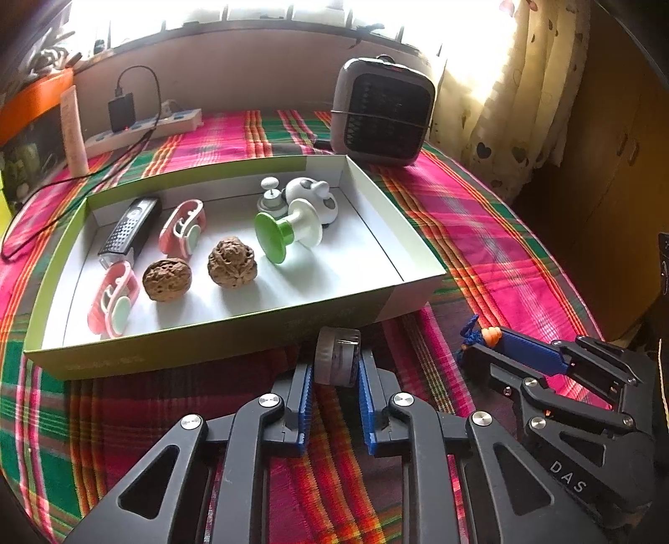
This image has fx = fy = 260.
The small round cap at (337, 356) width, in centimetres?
1.9 centimetres
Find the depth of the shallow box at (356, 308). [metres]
The camera is 0.120 metres from the shallow box at (356, 308).
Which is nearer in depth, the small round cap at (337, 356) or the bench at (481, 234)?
Should be the small round cap.
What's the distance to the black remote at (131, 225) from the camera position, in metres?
0.131 metres or so.
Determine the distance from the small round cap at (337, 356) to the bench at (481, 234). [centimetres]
Around 21.5 centimetres, point to point.
